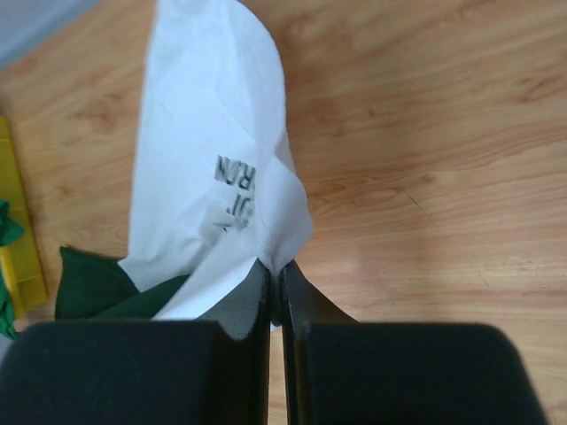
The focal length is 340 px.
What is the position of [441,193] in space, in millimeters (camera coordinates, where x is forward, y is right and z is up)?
(314, 149, 16)

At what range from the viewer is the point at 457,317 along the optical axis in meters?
0.320

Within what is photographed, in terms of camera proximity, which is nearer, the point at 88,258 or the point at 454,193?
the point at 454,193

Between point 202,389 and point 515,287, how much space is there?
0.345m

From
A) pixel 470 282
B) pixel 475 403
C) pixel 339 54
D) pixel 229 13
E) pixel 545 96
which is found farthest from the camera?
pixel 229 13

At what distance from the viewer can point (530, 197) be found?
28.4cm

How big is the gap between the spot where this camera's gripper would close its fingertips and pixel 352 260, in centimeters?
22.7

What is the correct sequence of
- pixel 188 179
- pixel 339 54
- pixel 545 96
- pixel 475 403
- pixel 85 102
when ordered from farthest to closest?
pixel 85 102 > pixel 188 179 > pixel 339 54 > pixel 545 96 > pixel 475 403

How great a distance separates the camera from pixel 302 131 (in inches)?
14.47

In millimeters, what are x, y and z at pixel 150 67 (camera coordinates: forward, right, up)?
(440, -167, 185)

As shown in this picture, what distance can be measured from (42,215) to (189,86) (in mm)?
398

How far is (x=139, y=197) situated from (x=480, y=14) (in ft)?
1.433

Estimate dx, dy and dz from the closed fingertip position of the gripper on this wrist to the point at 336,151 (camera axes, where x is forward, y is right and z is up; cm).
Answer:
(20.5, 5.9, 8.1)

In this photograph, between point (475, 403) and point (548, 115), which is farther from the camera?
point (548, 115)

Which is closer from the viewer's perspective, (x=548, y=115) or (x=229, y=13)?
(x=548, y=115)

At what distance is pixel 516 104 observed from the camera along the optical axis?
0.921 feet

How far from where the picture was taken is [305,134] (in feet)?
1.204

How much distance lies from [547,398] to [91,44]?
0.683 metres

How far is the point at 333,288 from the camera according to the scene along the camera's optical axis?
1.224 feet

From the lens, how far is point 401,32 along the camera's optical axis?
1.028 feet

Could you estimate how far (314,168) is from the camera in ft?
1.201

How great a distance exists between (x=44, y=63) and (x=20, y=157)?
0.177 meters

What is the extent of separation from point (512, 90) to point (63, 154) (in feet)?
2.008

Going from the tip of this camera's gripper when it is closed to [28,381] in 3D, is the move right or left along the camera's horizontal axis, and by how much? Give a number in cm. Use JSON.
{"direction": "left", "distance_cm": 2.1}

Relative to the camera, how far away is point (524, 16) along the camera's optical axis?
272 mm

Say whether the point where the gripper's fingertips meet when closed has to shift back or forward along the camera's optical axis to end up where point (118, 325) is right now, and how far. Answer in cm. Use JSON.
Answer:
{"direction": "back", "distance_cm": 11.5}

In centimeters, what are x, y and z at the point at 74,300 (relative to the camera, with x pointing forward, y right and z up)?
(56.8, -34.3, -15.0)
